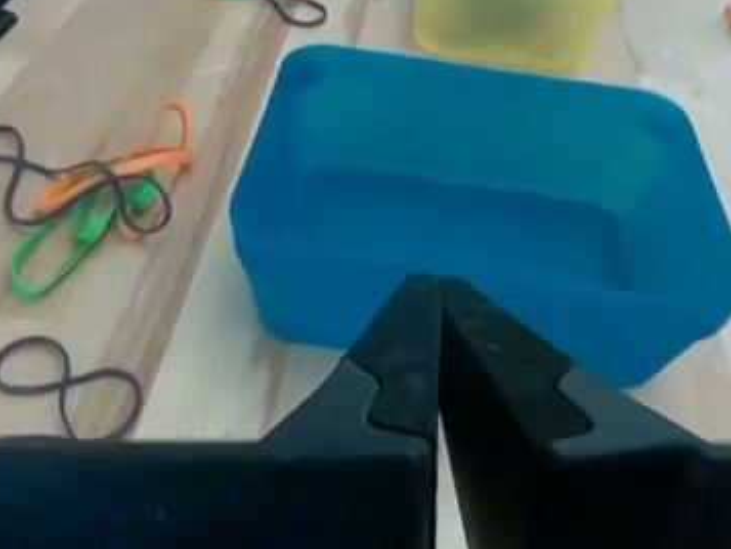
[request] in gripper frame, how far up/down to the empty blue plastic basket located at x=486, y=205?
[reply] down 7.3 centimeters
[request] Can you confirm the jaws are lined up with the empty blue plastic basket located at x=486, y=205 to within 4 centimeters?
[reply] no
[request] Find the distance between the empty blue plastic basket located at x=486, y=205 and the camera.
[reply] 34.0 centimeters
